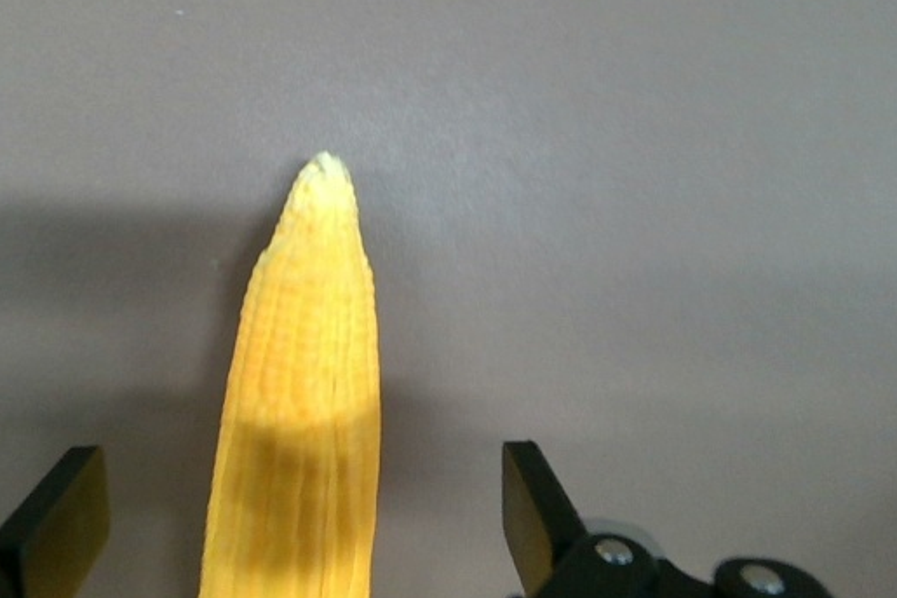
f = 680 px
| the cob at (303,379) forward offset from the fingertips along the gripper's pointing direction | 0.013m |
